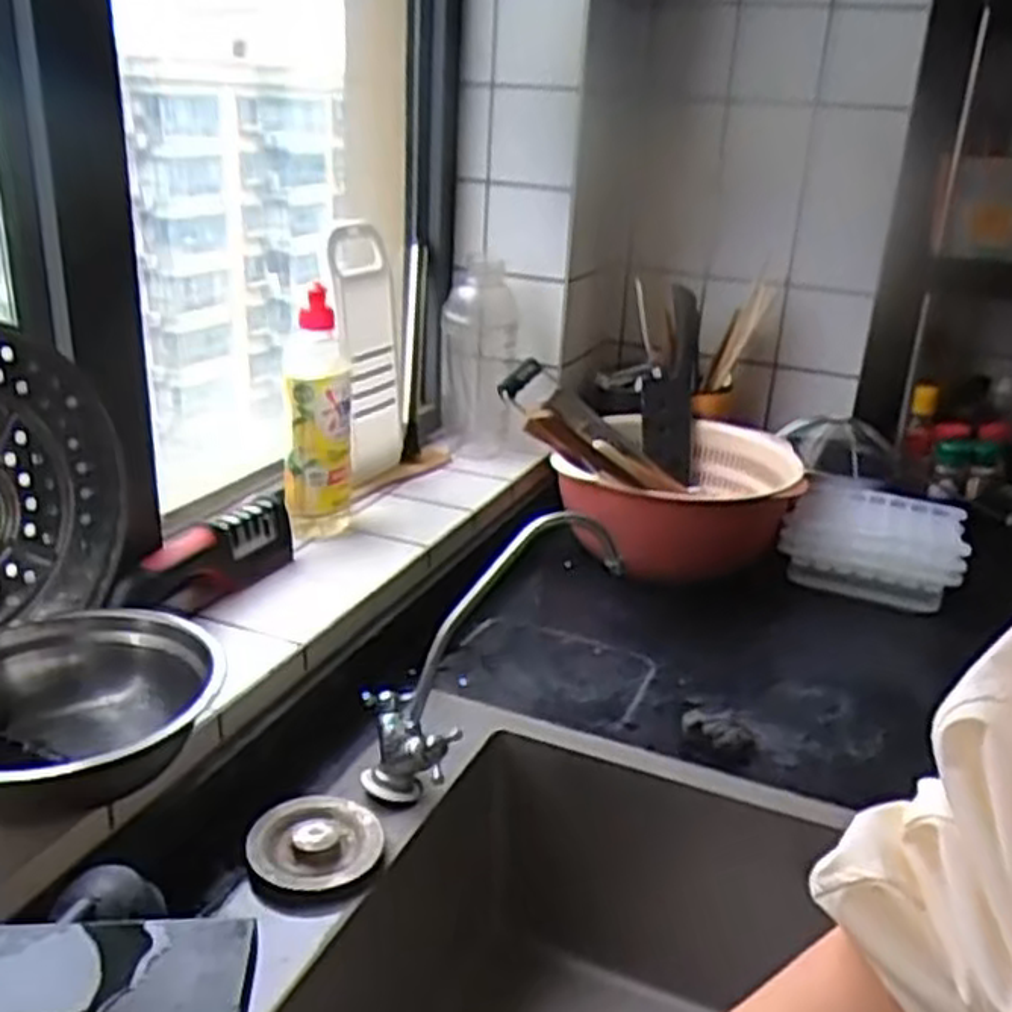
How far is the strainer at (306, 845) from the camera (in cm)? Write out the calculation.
Endpoints: (244, 846), (384, 846)
Real span ≈ 9.2 cm
Apparent span = 384 − 244 = 140 px
Focal length ≈ 1000 px
Depth = focal length × real span / apparent span = 1000 × 9.2 / 140 = 65.7 cm
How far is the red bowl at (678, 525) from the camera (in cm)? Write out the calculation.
Endpoints: (565, 509), (798, 457)
Real span ≈ 26.6 cm
Apparent span = √((798 − 565)² + (509 − 457)²) = 239 px
Depth = focal length × real span / apparent span = 1000 × 26.6 / 239 = 111.3 cm
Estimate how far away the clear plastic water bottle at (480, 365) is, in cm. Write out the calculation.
Endpoints: (481, 254), (481, 452)
Real span ≈ 23.1 cm
Apparent span = 452 − 254 = 198 px
Depth = focal length × real span / apparent span = 1000 × 23.1 / 198 = 116.7 cm
